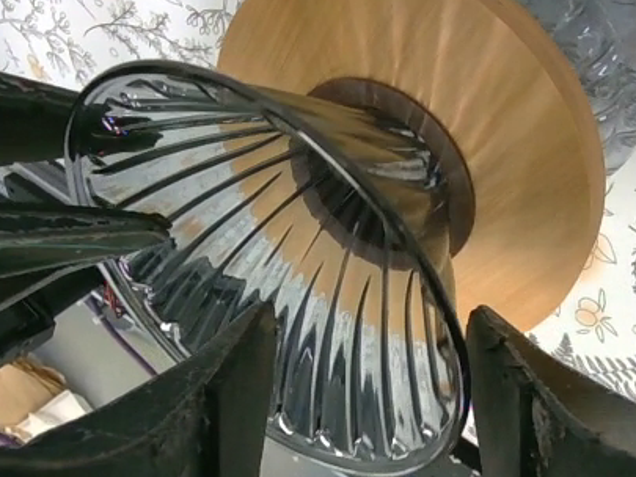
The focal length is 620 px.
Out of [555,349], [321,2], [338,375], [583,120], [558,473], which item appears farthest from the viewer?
[555,349]

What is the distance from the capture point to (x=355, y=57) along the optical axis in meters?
0.154

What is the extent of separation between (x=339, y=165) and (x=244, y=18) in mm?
90

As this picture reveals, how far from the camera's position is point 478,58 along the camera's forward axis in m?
0.134

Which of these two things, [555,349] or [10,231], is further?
[555,349]

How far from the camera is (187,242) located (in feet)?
0.622

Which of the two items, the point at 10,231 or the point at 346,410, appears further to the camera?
the point at 346,410

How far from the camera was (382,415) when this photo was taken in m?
0.157

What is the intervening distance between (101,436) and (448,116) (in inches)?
4.12

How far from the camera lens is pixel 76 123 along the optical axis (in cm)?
14.6

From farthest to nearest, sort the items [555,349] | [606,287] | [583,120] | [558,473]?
[555,349] → [606,287] → [583,120] → [558,473]

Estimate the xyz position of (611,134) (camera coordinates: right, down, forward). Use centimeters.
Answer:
(11.4, -4.1, 22.9)

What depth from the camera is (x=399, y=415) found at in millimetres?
150

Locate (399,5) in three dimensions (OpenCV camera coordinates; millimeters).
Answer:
(19, -53, 139)

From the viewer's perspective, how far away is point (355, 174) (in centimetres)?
9.7

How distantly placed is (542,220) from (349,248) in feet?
0.235

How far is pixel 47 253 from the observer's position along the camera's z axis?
143 mm

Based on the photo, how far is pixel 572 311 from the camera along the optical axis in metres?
0.289

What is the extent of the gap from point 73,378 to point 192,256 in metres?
0.716

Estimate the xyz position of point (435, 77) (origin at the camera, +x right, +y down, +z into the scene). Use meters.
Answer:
(0.028, -0.038, 0.143)

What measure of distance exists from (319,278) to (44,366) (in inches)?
29.85

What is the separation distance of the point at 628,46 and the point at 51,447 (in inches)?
8.51
